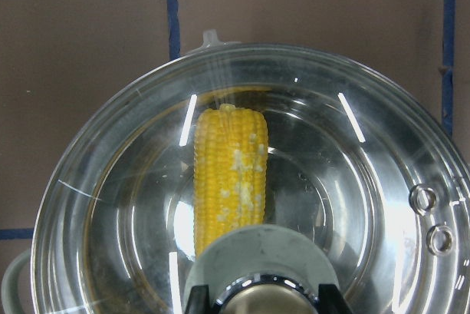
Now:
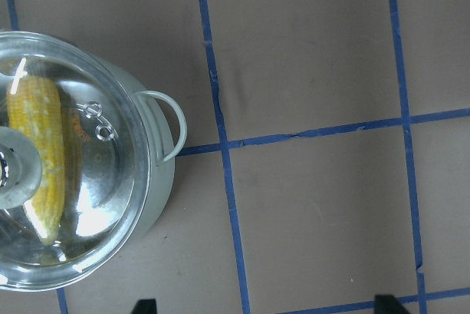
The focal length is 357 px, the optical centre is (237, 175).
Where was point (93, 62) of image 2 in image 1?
[403, 114]
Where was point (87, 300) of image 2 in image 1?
out of view
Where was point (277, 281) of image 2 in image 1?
out of view
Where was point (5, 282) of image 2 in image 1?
out of view
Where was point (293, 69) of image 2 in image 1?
out of view
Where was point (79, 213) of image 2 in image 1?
hidden
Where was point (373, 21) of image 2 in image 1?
out of view
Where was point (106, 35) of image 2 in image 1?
[304, 44]
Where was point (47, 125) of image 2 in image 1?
[257, 187]
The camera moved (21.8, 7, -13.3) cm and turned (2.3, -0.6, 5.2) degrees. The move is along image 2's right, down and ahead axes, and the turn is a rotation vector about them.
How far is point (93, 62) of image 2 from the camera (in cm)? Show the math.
Match in image 1: (403, 114)
Lens distortion: small
Corrected for the turn = (403, 114) rotated by (-2.3, 0.6, -5.2) degrees = (401, 113)
Disparity in x = 401 - 93 = 308 px
Pixels from centre = 401 - 237 = 164 px
Depth = (focal length * move right - pixels from centre * move ahead) / disparity = (357 * 21.8 - 164 * (-13.3)) / 308 = (7782.6 - (-2181.2)) / 308 = 9963.8 / 308 = 32.3 cm
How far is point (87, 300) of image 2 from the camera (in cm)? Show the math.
Match in image 1: out of view, so can't triangulate
Depth ~ 47.7 cm
